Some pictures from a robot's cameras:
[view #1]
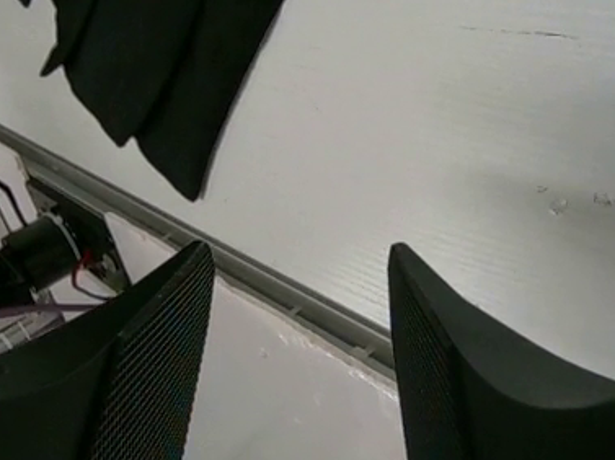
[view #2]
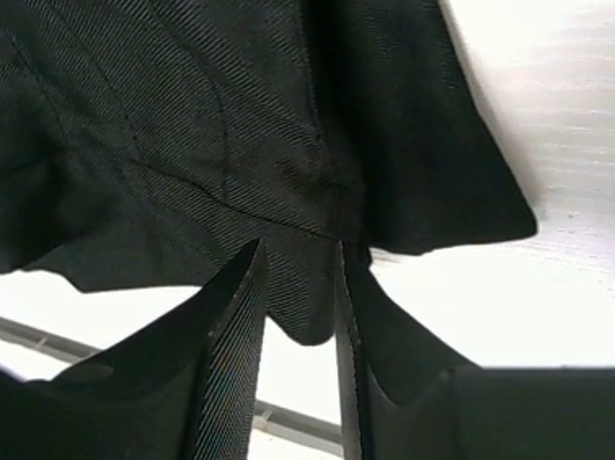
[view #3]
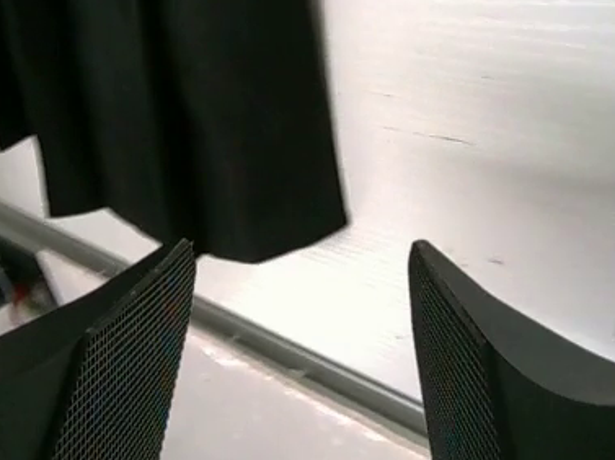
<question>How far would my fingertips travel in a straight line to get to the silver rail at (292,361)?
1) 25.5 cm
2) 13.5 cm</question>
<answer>1</answer>
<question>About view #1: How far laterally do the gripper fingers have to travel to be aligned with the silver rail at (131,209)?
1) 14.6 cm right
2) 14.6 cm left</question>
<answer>2</answer>
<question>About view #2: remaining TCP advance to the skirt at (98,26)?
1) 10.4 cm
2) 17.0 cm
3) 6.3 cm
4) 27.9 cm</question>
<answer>3</answer>
